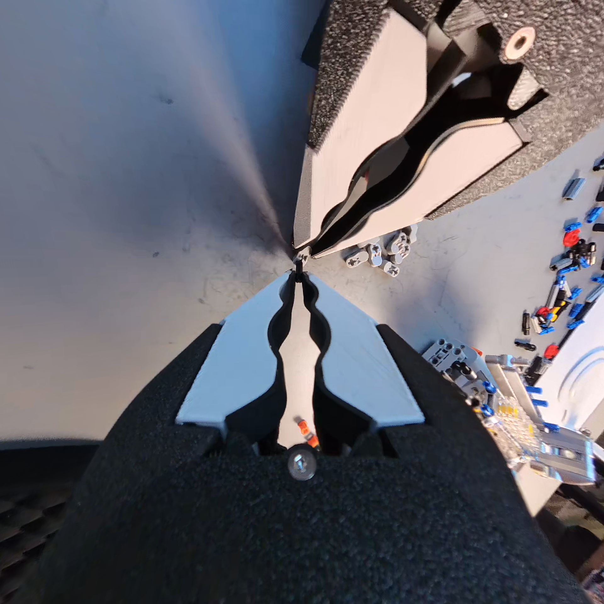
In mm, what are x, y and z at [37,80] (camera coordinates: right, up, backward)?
(-108, 90, -104)

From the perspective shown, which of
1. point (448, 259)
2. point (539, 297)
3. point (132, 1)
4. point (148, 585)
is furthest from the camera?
point (539, 297)

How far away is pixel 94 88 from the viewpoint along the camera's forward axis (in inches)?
4.30

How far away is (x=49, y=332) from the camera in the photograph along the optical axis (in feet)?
0.442

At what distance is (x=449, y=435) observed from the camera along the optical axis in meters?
0.061

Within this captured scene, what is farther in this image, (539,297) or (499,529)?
(539,297)

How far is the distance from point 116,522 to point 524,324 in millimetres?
321

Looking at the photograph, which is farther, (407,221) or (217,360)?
(407,221)

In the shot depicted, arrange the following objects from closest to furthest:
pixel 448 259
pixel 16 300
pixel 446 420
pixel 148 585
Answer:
pixel 148 585 < pixel 446 420 < pixel 16 300 < pixel 448 259

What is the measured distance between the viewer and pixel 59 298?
5.17 inches

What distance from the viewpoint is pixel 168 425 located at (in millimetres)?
63

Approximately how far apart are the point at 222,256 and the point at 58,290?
0.083 meters

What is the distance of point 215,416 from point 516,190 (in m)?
0.252

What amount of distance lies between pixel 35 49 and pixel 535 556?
0.698 ft

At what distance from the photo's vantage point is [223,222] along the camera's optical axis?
0.466 feet

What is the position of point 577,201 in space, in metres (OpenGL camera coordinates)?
(0.233, 0.086, -0.215)

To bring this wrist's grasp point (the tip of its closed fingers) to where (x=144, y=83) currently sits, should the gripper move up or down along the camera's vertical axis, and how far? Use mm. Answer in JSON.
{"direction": "up", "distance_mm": 83}

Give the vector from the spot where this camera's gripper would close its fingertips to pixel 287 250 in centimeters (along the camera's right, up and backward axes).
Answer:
(-0.9, 1.8, -0.5)

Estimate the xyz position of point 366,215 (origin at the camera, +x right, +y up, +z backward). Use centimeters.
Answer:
(3.0, 4.1, -11.9)

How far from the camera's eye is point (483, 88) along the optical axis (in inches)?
3.50

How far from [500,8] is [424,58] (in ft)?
0.056

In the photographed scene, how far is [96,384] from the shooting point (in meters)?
0.151

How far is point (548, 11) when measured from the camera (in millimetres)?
60

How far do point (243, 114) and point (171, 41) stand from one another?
38 millimetres

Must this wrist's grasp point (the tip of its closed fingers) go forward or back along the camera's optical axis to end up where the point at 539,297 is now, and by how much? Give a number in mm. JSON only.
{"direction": "forward", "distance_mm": 91}

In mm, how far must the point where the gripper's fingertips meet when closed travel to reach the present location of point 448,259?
123

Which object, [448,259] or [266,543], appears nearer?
[266,543]
